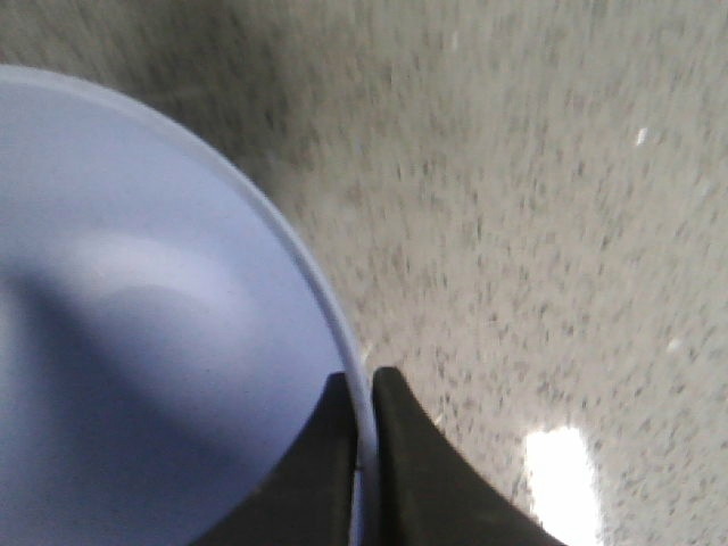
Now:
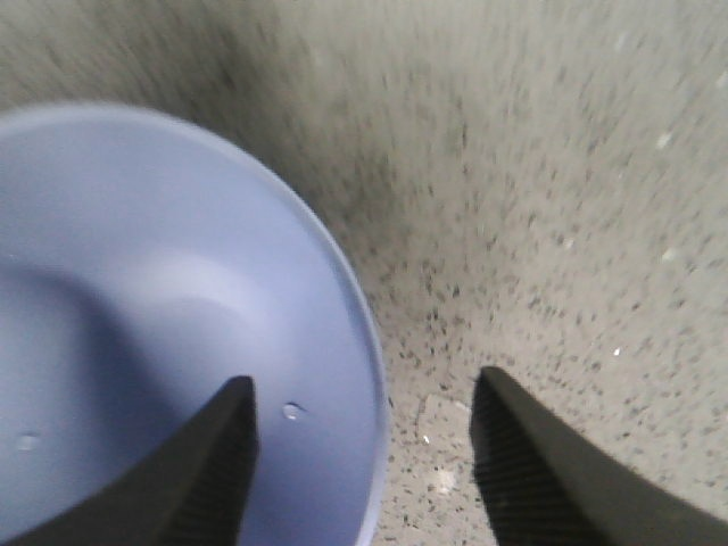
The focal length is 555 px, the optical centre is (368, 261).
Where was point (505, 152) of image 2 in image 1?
[520, 241]
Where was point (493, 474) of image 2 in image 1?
on the gripper
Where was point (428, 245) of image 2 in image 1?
[441, 333]
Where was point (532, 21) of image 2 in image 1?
[554, 99]
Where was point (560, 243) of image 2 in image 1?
[569, 333]
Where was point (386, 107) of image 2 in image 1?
[399, 191]
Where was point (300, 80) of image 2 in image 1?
[309, 161]
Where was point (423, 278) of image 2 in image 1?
[436, 365]
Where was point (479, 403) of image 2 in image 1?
on the gripper
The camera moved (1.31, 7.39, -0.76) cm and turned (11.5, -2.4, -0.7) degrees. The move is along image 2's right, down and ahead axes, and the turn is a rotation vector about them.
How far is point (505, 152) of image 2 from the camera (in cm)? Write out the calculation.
In image 1: (520, 241)
Lens distortion: small
With the camera's turn undone = (520, 241) rotated by (-11.5, 2.4, 0.7) degrees = (547, 356)
Shift in y = 356 - 152 = 204 px
Pixels from centre = 356 - 261 = 95 px
Depth = (focal length · move down - pixels from centre · move ahead) / shift = (555 · 7.39 - 95 · (-0.76)) / 204 = (4101.45 - (-72.2)) / 204 = 4173.65 / 204 = 20.5 cm
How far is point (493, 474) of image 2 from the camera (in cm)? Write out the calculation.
In image 1: it moves with the camera, so can't triangulate
Depth ≈ 10.2 cm
